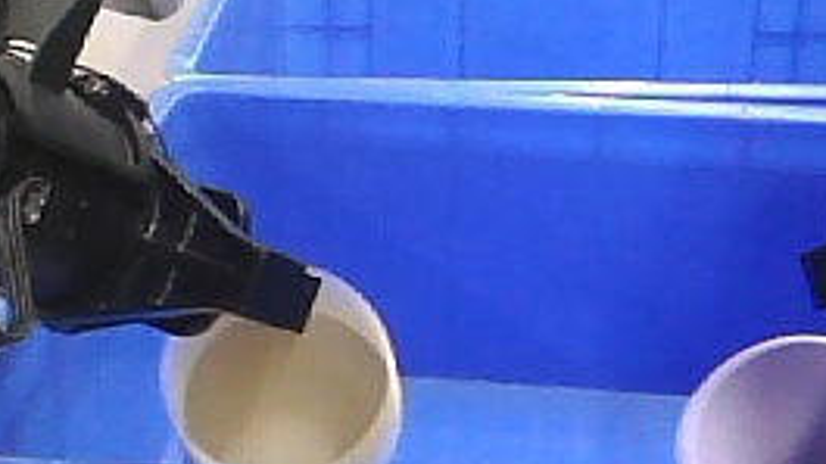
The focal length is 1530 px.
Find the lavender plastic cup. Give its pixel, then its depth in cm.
(768, 412), 60.6 cm
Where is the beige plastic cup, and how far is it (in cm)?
(285, 400), 60.1 cm
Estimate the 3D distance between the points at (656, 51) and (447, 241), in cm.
35.5
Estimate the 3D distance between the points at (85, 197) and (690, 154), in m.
0.361
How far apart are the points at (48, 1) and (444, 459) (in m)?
0.369
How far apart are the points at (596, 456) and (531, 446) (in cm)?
3.3
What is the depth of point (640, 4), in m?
1.042
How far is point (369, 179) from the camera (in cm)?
75.0
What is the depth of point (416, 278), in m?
0.770
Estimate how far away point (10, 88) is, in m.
0.422
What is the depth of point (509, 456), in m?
0.744
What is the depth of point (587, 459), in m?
0.737
